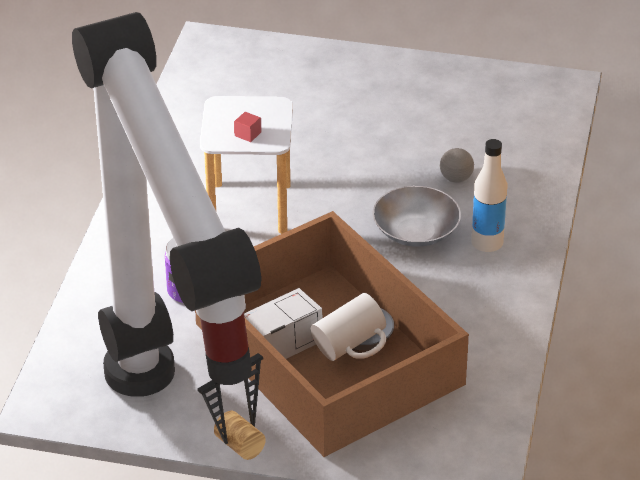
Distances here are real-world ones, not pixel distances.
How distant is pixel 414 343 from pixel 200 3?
2.168m

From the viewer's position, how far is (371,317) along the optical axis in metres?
3.497

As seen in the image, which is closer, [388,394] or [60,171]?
[388,394]

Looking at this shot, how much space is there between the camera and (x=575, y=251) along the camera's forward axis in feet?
15.562

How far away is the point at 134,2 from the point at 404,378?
2403mm

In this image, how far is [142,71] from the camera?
302.8 centimetres

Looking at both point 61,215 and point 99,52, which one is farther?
point 61,215

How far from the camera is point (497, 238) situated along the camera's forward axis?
12.366 ft

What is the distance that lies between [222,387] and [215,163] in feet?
1.818

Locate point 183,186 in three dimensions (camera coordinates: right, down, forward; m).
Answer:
(-0.196, -0.077, 2.909)

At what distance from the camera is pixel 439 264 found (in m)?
3.758

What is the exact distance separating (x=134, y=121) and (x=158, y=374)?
2.135 ft

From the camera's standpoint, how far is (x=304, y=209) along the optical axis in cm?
388.1

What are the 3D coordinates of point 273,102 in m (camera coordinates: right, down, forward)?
(-0.087, -0.258, 3.804)

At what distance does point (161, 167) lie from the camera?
2931mm

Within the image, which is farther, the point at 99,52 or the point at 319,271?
the point at 319,271

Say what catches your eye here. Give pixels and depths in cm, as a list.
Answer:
- cube [247,126]: 369.0 cm
- bowl [416,215]: 385.9 cm

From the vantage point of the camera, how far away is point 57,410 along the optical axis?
3473 millimetres
